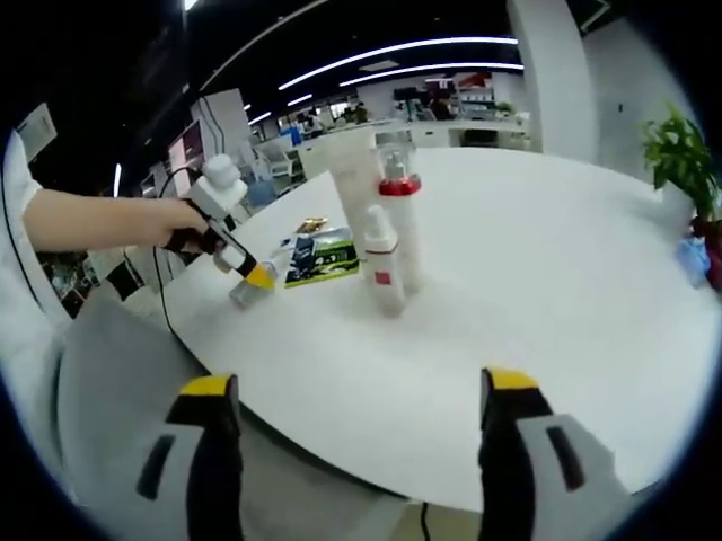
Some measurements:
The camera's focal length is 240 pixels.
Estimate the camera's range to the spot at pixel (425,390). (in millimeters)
Roughly 174 mm.
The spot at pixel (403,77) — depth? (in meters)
Roughly 3.833 m.
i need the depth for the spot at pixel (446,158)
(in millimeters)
Roughly 775 mm.
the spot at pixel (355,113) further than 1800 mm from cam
Yes.
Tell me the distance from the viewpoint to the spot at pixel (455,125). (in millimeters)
Roughly 2035 mm.
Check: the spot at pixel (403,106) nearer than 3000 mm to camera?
No.
